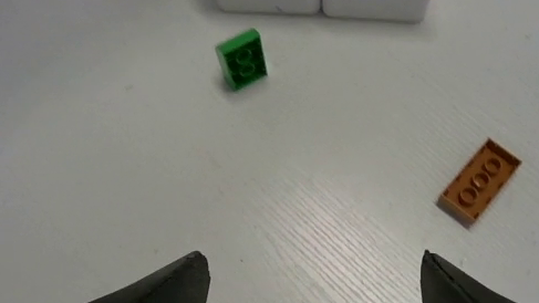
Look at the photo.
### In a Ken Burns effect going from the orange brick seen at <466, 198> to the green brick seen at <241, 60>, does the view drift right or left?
Left.

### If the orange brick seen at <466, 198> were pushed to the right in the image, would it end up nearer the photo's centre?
No.

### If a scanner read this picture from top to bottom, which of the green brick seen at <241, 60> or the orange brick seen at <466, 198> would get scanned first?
The green brick.

